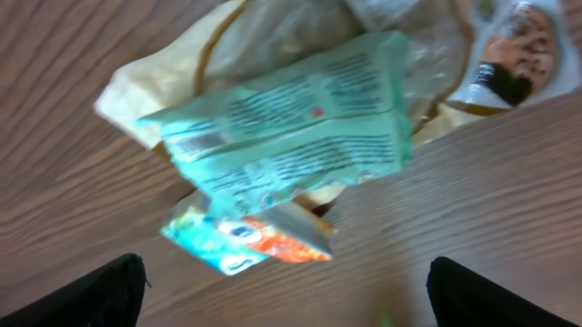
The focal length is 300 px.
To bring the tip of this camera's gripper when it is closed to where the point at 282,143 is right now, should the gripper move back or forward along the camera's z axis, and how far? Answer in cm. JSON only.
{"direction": "forward", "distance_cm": 4.7}

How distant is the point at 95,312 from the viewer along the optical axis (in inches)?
2.83

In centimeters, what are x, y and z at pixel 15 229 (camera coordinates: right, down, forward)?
(-27.1, 6.7, 29.0)

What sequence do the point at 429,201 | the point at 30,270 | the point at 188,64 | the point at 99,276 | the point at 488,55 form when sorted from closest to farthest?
the point at 99,276
the point at 488,55
the point at 188,64
the point at 429,201
the point at 30,270

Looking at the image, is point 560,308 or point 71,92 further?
point 560,308

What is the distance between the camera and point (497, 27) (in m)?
0.13

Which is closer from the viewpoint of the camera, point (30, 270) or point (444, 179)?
point (444, 179)

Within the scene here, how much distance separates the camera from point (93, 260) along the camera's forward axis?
0.30m

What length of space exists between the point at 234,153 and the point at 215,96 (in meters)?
0.03

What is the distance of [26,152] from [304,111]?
0.776ft

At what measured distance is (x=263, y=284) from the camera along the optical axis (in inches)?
11.65

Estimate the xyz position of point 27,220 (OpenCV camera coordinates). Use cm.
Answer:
(-24.9, 5.6, 28.0)

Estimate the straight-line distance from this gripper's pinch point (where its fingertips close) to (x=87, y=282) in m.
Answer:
0.05

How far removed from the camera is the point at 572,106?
0.544 feet

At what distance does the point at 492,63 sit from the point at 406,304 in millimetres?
243

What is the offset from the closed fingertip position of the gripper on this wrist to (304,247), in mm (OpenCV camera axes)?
(10, 20, 97)

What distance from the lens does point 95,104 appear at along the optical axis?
0.20 m

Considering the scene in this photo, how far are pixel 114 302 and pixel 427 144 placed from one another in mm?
183

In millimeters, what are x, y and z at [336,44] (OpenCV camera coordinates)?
(22, -53, 132)

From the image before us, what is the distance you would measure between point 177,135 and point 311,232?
103 millimetres

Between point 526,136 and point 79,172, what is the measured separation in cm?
32.1

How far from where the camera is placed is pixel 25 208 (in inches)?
10.64

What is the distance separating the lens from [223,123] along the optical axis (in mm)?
134

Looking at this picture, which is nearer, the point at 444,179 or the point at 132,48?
the point at 132,48

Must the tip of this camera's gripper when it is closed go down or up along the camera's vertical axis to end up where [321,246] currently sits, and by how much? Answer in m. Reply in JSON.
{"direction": "down", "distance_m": 0.021}

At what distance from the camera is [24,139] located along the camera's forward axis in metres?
0.22

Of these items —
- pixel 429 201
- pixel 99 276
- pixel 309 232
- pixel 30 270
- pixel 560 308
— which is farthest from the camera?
pixel 30 270
